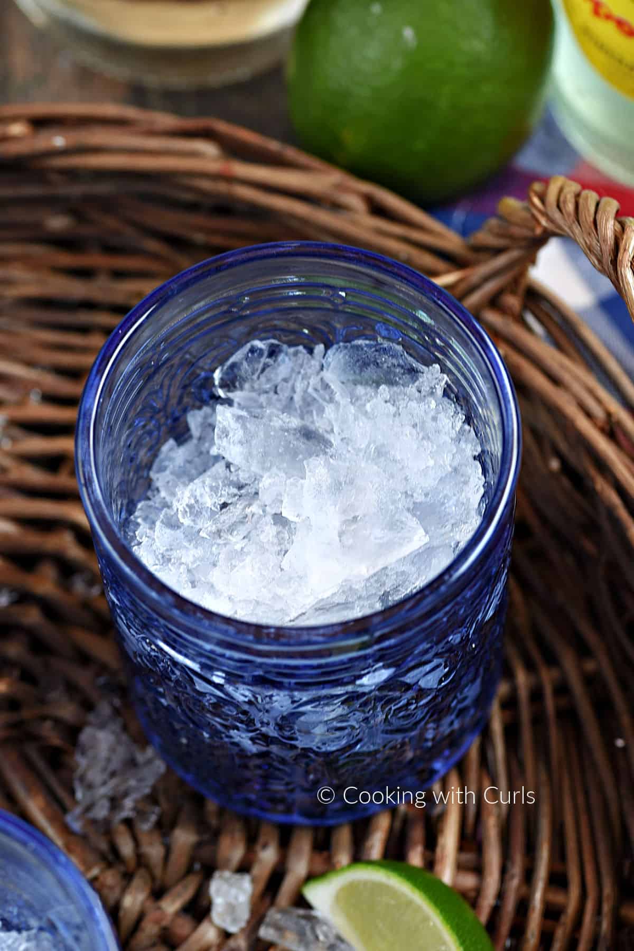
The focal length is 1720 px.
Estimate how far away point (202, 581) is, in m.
0.350
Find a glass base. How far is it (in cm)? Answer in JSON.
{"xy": [327, 795], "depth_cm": 37.6}
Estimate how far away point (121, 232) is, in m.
0.453
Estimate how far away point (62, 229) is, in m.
0.456
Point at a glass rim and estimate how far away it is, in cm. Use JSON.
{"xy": [261, 632], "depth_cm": 32.1}
